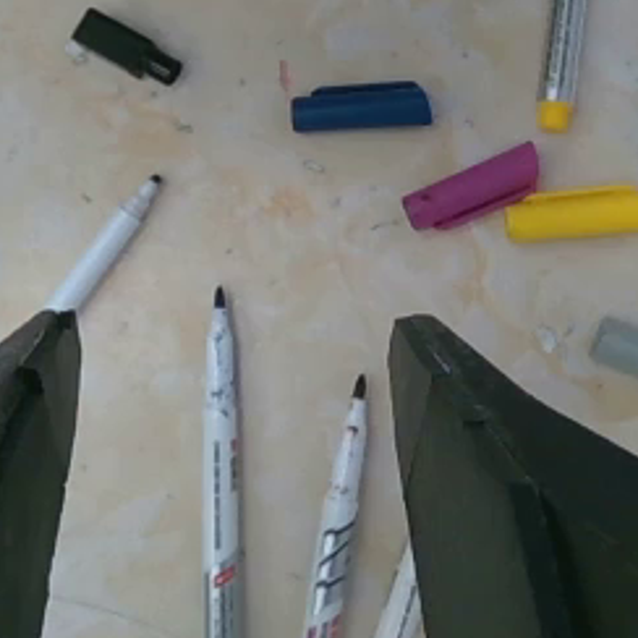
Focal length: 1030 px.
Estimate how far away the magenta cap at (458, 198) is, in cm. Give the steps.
Physical size ≈ 4.2 cm
Opposite edges: (409, 221), (540, 162)
Size in the image = √((540 − 409)² + (221 − 162)²) = 144 px
Distance = focal length × physical size / size in the image = 1030 × 4.2 / 144 = 30.0 cm
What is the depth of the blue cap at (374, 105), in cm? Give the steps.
Physical size ≈ 4.0 cm
Opposite edges: (291, 110), (426, 102)
Size in the image = √((426 − 291)² + (110 − 102)²) = 135 px
Distance = focal length × physical size / size in the image = 1030 × 4.0 / 135 = 30.5 cm
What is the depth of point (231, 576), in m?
0.30
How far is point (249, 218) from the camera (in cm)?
31.6
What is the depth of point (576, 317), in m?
0.30
